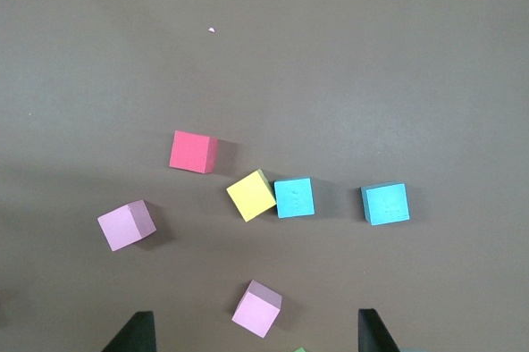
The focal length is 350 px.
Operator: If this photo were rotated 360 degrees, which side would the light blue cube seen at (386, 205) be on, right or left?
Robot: right
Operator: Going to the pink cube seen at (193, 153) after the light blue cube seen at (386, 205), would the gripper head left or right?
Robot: left
